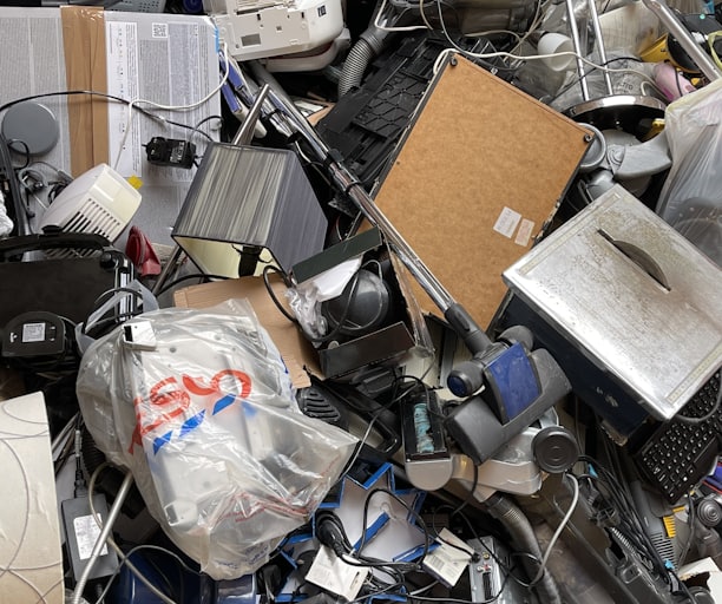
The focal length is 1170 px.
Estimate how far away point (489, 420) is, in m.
2.26
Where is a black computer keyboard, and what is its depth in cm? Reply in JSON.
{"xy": [683, 446], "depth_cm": 256.8}
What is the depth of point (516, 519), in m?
2.42
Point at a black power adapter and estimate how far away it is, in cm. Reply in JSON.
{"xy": [86, 536], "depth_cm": 218.2}
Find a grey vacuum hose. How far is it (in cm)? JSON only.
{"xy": [360, 58], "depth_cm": 294.8}
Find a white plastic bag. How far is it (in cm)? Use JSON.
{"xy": [209, 432], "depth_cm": 211.2}
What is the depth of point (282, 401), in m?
2.21
